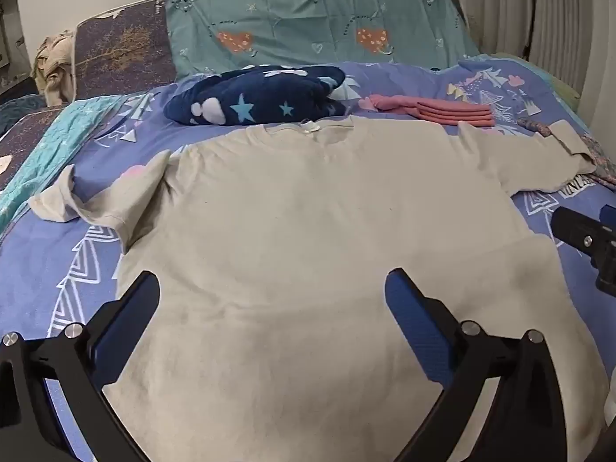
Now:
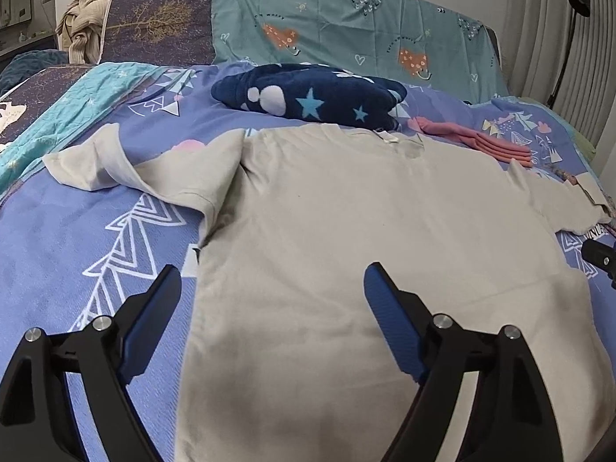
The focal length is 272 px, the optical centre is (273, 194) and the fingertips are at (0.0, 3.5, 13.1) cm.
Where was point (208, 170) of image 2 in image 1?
[128, 194]
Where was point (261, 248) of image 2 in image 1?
[166, 252]
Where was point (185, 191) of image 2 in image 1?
[106, 215]
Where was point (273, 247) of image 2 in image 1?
[174, 250]
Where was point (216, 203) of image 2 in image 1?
[127, 220]
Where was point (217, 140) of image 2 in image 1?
[149, 163]
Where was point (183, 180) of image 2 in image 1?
[113, 204]
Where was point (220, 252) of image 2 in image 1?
[134, 258]
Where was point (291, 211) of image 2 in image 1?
[196, 217]
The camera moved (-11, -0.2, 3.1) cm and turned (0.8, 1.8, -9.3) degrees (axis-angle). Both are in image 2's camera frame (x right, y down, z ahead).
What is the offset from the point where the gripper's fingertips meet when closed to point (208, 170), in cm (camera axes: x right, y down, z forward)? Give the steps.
Match in image 1: (128, 194)
Lens distortion: too large to triangulate
Depth: about 24.3 cm
Right of the camera: about -6.0 cm
Down from the camera: about -2.2 cm
Offset = (right, down, depth) - fingertips = (-6.0, -2.2, 24.3) - (0.0, 3.5, 13.1) = (-6.0, -5.7, 11.2) cm
Between the fingers? no
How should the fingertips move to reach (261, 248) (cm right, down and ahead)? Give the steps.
Match in image 1: (166, 252)
Lens distortion: too large to triangulate
Depth: about 20.9 cm
Right of the camera = (x - centre x) * depth / focal length = (261 - 273) * 20.9 / 272 = -0.9 cm
Down from the camera = (y - centre y) * depth / focal length = (248 - 194) * 20.9 / 272 = 4.1 cm
Offset = (right, down, depth) - fingertips = (-0.9, 4.1, 20.9) - (0.0, 3.5, 13.1) = (-0.9, 0.6, 7.8) cm
Between the fingers? no
